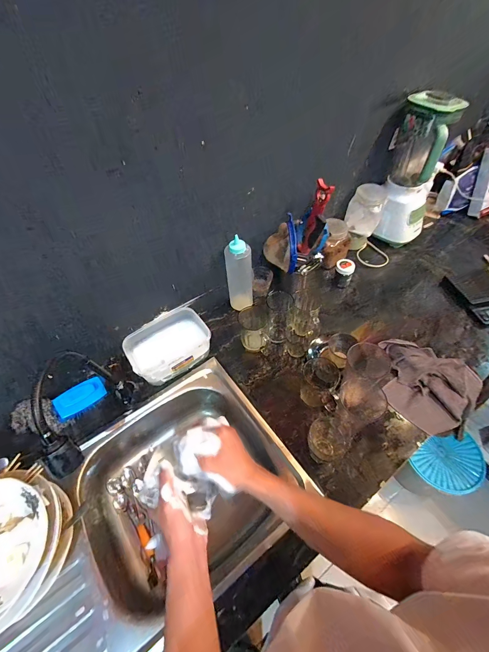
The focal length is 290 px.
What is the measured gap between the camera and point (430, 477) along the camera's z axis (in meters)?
1.13

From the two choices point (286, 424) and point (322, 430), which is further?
point (286, 424)

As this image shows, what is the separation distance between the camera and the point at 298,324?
77.3 cm

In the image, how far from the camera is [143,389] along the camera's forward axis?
2.309 feet

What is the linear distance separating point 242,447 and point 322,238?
58.2 centimetres

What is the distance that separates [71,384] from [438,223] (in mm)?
1304

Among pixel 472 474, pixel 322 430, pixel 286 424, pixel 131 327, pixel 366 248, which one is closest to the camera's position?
pixel 322 430

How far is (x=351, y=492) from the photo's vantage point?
567 millimetres

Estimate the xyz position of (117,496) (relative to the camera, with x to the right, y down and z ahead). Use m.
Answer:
(-0.296, 0.398, 0.669)

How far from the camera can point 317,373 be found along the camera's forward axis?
2.230 feet

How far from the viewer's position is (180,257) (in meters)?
0.69

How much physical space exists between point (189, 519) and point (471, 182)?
1340 mm

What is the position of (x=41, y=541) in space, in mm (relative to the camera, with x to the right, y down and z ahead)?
(-321, 341, 454)

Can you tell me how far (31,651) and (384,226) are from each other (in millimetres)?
1266

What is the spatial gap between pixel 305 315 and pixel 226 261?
253mm

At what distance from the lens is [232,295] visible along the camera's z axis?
0.85 meters

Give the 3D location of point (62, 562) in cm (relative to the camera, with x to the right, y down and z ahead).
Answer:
(-30.8, 40.1, 48.6)

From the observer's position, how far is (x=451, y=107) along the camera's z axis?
2.394 ft

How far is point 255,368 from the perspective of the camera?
2.457 feet

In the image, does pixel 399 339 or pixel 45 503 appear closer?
pixel 45 503

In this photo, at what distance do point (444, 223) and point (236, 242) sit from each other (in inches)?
34.52

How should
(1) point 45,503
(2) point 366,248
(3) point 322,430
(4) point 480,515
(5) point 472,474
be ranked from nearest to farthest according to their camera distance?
(1) point 45,503 < (3) point 322,430 < (2) point 366,248 < (5) point 472,474 < (4) point 480,515
